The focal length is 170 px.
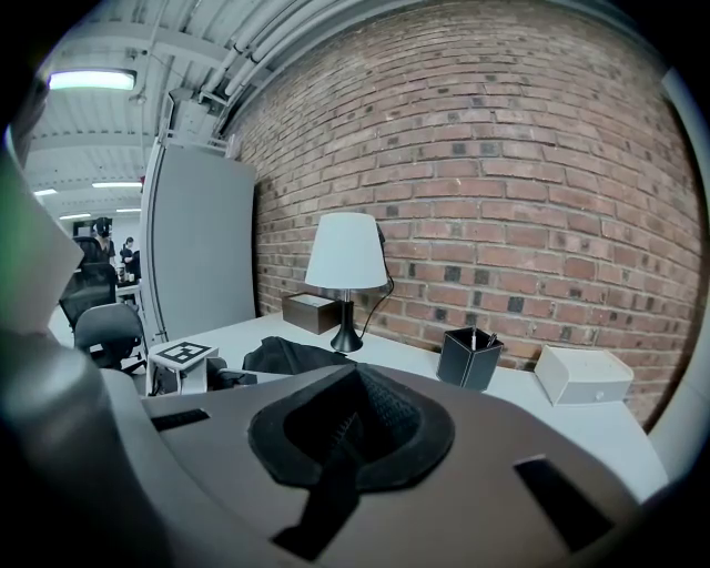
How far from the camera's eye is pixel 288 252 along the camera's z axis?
29.89 inches

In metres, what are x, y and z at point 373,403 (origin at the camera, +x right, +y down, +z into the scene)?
(0.010, 0.069, 0.083)

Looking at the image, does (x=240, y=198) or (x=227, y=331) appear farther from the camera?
(x=240, y=198)

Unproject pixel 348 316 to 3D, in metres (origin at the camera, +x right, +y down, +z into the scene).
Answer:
(-0.021, 0.098, 0.467)

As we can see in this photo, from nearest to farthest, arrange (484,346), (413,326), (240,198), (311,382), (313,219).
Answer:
(311,382)
(484,346)
(413,326)
(313,219)
(240,198)

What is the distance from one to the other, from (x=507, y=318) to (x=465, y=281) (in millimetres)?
155

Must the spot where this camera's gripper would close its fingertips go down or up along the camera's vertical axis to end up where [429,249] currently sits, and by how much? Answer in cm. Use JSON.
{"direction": "up", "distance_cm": 14.4}

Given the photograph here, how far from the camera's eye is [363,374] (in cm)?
9.5

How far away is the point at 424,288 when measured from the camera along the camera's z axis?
45.9 cm

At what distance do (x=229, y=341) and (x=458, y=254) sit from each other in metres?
0.722

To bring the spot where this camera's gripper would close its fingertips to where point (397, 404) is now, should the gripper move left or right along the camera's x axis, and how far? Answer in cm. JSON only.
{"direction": "right", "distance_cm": 2.6}

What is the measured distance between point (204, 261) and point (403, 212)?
873 mm

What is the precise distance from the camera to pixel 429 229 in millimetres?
429

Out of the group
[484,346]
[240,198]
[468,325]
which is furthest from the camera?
[240,198]

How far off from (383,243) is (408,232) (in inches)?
3.37

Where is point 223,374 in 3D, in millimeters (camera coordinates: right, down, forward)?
(-150, 104, 145)

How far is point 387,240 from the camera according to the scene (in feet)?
1.639

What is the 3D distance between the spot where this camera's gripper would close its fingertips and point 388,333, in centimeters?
45.9

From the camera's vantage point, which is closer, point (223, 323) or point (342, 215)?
point (342, 215)

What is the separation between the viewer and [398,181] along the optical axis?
1.483 ft

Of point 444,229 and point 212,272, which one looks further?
point 212,272

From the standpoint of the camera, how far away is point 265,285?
0.918m

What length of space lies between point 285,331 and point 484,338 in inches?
22.69

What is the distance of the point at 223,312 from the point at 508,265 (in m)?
1.158

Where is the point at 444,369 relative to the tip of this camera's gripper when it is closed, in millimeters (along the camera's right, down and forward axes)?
(196, 137, 207)

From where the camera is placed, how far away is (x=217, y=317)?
70.5 cm

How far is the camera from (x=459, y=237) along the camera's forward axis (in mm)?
391
